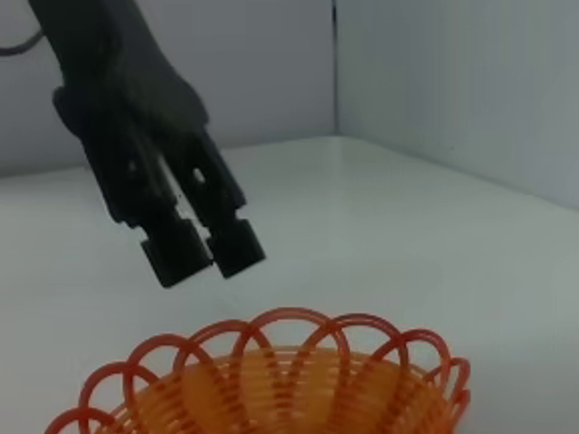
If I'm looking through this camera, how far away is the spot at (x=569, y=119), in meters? It's roughly 0.79 meters from the lens.
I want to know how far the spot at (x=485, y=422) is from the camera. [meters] 0.49 meters from the camera.
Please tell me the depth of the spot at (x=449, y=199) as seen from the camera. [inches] I'd say 33 inches.
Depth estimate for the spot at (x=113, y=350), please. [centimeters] I'd say 58 centimeters.
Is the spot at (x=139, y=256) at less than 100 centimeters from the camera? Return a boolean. true
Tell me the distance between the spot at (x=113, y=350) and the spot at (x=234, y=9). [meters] Estimated: 0.49 meters.
